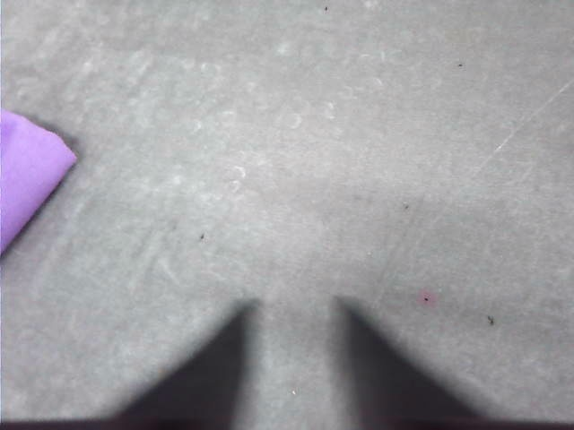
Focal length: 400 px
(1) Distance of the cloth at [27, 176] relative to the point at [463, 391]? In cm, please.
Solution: I get 33.0 cm.
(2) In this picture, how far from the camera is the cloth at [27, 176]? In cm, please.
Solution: 30.5 cm, roughly.
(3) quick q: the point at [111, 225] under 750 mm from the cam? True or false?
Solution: true
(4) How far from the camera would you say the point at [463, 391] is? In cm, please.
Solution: I'd say 22.7 cm.
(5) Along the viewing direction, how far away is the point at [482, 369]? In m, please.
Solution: Its depth is about 0.230 m.
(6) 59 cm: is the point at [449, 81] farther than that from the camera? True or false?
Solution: false
